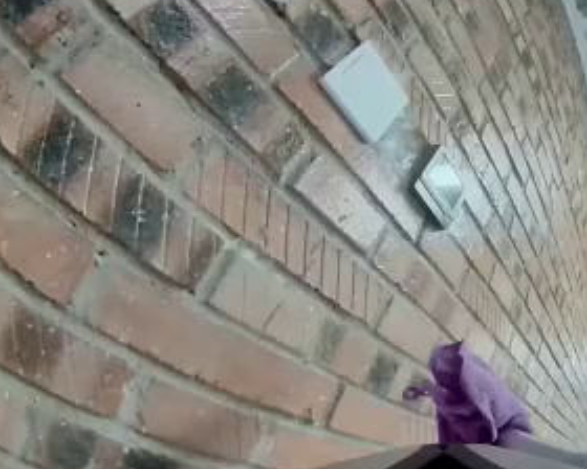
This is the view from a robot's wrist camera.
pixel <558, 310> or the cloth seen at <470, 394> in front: cloth seen at <470, 394>
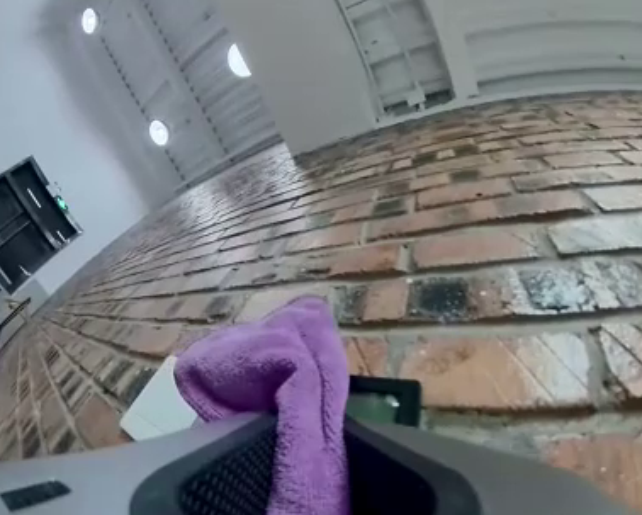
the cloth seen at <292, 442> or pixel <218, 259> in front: cloth seen at <292, 442>
